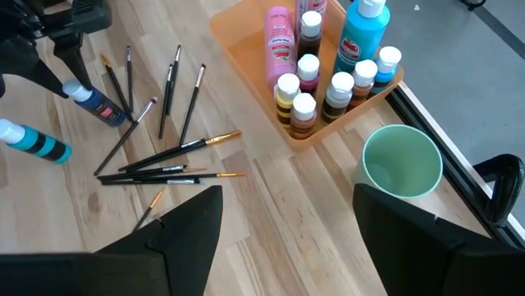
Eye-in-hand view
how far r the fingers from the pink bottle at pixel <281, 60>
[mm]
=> 326 mm.
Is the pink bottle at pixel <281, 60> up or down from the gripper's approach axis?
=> Up.
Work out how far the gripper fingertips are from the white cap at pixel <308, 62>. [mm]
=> 260 mm.
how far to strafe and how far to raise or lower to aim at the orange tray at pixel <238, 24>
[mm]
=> Left 62 mm, up 93 mm.
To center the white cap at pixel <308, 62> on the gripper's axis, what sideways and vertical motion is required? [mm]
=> Right 40 mm, up 39 mm.
